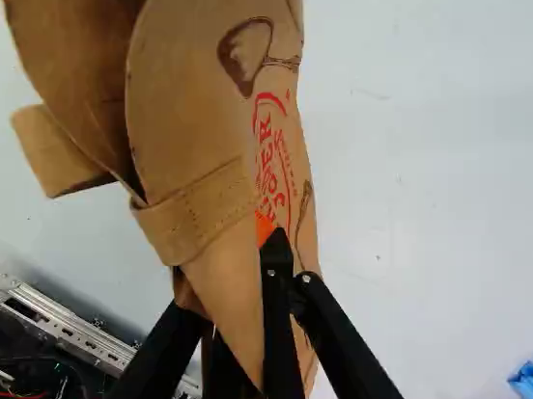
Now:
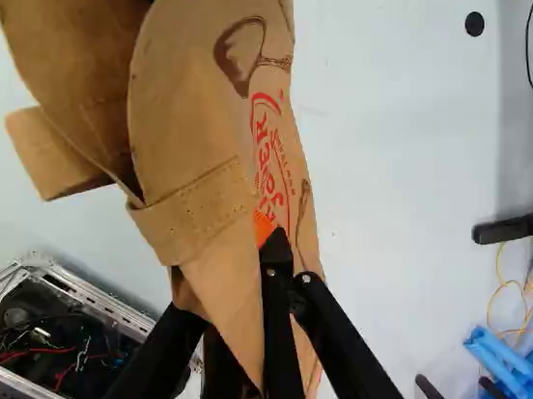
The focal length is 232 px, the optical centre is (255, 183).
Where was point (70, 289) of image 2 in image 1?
[42, 318]
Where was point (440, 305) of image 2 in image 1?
[493, 341]
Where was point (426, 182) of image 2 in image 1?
[503, 196]
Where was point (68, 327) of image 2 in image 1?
[35, 370]
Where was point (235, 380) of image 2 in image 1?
on the gripper
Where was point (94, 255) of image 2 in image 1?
[75, 271]
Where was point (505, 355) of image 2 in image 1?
out of view
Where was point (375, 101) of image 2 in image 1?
[454, 85]
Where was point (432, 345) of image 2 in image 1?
[474, 383]
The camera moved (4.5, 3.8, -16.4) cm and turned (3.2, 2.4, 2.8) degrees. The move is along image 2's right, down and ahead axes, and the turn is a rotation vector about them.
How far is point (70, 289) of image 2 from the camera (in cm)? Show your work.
Same point in image 1: (42, 318)
Lens distortion: too large to triangulate
Depth: about 55.3 cm
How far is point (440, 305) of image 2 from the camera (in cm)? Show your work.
Same point in image 1: (493, 341)
Lens distortion: too large to triangulate
Depth: about 86.8 cm
